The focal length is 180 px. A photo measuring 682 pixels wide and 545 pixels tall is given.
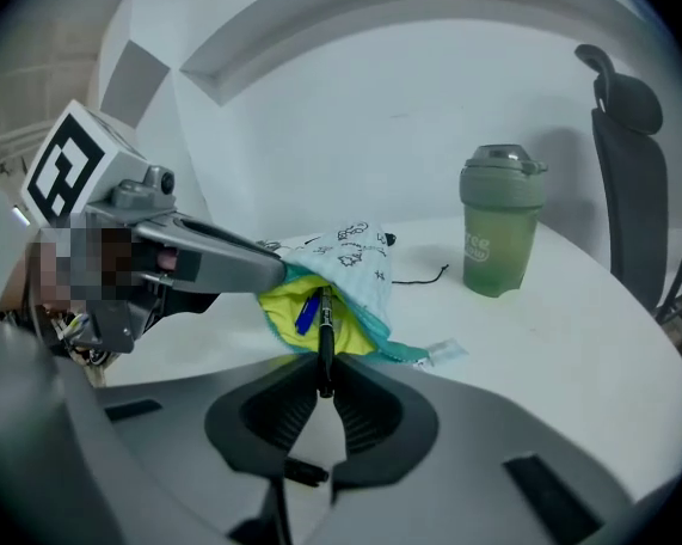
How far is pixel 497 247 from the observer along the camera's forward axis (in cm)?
14.3

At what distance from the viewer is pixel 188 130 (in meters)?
0.362

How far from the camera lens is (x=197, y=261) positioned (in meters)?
0.085

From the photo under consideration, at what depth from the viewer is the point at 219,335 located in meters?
0.216

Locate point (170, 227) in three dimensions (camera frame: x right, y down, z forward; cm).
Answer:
(-10.2, -2.6, 8.1)

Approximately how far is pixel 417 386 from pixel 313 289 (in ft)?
0.342

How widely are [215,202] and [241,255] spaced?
1.859 ft

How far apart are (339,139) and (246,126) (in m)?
0.352

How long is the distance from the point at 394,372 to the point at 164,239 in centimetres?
13.5

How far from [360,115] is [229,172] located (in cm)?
48.2

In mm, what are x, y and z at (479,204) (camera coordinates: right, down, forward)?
(131, -62, 141)

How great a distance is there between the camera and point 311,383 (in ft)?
0.328

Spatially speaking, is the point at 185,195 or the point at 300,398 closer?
the point at 300,398

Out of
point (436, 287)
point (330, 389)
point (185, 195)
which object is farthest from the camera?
point (185, 195)

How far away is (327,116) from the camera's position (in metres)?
0.419

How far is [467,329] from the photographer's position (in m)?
0.151

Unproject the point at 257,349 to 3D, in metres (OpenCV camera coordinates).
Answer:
(-0.094, 0.089, 0.186)

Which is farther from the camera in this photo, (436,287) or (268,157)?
(268,157)

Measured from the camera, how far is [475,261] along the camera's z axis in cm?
17.1

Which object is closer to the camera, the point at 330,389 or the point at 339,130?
the point at 330,389

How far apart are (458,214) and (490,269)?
1.320 ft

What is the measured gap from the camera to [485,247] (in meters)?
0.153

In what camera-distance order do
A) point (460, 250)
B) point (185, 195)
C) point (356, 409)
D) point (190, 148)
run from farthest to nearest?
point (185, 195)
point (190, 148)
point (460, 250)
point (356, 409)
